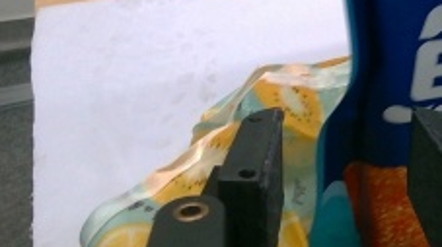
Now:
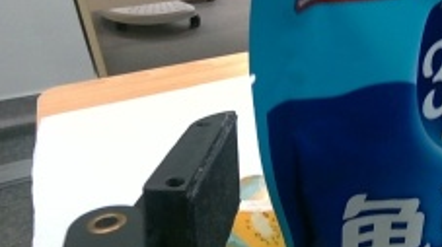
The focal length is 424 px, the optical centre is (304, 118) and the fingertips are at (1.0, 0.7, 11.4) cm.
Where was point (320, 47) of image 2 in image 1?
out of view
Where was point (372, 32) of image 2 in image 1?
out of view
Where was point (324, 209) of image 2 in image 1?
[398, 20]
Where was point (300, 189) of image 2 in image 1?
out of view
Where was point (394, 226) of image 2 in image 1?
out of view
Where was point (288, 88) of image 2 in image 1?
out of view
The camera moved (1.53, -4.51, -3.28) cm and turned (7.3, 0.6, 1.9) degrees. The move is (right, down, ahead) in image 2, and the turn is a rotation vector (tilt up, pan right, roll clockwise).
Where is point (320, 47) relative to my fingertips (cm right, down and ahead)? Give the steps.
Same point in image 1: out of view, so can't triangulate
Depth by eye ≈ 12.0 cm
Right of the camera = (x − centre x) × depth / focal length = (320 − 304) × 12.0 / 424 = 0.5 cm
Down from the camera = (y − centre y) × depth / focal length = (47 − 118) × 12.0 / 424 = -2.0 cm
From the fingertips = (right, down, depth) − fingertips = (0.5, -2.0, 12.0) − (1.0, 0.7, 11.4) = (-0.5, -2.7, 0.6) cm
Is that point where the fingertips would close? no
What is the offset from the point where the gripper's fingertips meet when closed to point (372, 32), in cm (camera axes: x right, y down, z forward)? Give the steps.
Same point in image 1: out of view, so can't triangulate
Depth by eye ≈ 12.3 cm
Right of the camera = (x − centre x) × depth / focal length = (372 − 304) × 12.3 / 424 = 2.0 cm
Down from the camera = (y − centre y) × depth / focal length = (32 − 118) × 12.3 / 424 = -2.5 cm
From the fingertips = (right, down, depth) − fingertips = (2.0, -2.5, 12.3) − (1.0, 0.7, 11.4) = (1.0, -3.2, 0.9) cm
Is that point where the fingertips would close? no
